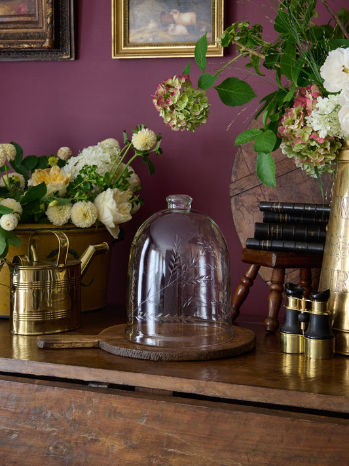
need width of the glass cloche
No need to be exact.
0.2 m

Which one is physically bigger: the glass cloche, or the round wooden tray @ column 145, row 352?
the round wooden tray

